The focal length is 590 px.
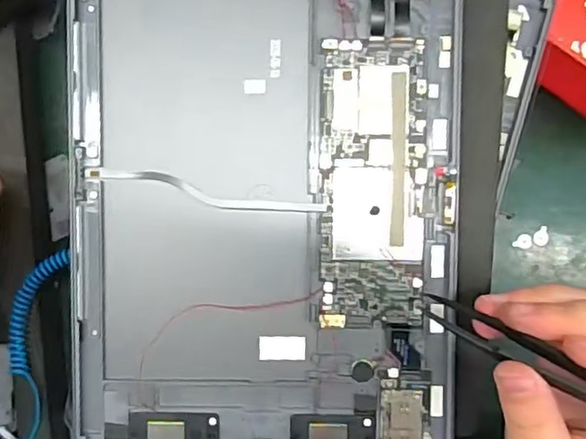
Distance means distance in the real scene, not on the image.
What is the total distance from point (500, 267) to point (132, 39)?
261mm

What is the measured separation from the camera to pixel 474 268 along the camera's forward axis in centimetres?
26.7

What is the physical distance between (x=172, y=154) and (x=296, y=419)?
13.0 cm

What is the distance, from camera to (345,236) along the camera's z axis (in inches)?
10.26

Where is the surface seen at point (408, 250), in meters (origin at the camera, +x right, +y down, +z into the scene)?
(0.050, 0.014, 0.261)

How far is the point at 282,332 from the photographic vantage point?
0.263 metres

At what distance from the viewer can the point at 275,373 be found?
0.264 meters

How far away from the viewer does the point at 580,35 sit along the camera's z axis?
1.248 ft

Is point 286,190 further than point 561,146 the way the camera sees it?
No

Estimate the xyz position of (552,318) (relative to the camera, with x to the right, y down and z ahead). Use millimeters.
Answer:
(91, 36, 211)

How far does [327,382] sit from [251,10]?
0.167 metres

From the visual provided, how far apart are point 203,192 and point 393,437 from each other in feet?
0.450

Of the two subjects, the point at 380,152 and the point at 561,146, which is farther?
the point at 561,146

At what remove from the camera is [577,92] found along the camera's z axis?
14.27 inches

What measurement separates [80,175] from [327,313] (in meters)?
0.125

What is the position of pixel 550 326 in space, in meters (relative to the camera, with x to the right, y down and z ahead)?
(0.090, 0.039, 0.210)

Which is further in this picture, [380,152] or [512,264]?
[512,264]

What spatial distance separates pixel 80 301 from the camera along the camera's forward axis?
25.9 centimetres

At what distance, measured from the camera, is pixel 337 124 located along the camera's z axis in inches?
10.30

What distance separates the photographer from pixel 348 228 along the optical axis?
10.26 inches

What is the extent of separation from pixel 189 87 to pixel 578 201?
0.261 meters
